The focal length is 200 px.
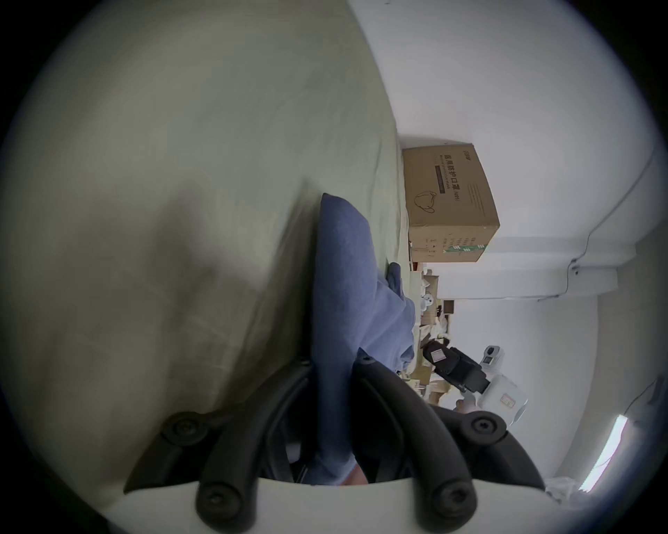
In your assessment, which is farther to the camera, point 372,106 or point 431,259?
point 431,259

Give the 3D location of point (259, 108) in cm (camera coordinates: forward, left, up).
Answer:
(7.7, 3.9, 8.4)

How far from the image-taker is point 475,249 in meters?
1.008

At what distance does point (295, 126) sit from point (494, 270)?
3585mm

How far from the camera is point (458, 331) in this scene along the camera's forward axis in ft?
8.733

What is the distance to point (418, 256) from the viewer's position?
1.245 m

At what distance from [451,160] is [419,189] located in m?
0.316

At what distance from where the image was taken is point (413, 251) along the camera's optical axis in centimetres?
118.8

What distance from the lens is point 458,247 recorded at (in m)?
1.022

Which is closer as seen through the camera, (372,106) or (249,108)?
(249,108)

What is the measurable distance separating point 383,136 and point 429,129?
813 mm

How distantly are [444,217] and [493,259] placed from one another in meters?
2.148

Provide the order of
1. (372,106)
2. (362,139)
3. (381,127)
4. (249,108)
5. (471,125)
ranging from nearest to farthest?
(249,108) < (362,139) < (372,106) < (381,127) < (471,125)

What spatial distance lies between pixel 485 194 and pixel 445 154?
0.368 metres

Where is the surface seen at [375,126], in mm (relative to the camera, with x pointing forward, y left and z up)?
(341, -87, 298)

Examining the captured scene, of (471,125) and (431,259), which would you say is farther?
(431,259)

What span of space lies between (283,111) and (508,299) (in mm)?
3740

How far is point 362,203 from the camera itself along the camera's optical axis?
9.11 inches

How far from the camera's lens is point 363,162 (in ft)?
0.799

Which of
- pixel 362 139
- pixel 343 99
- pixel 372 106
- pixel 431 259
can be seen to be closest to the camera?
pixel 343 99

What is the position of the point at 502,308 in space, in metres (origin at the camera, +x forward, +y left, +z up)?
(2.404, -2.726, -0.663)

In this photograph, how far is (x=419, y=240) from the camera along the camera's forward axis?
1.039 m

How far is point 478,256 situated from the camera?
109.1 centimetres
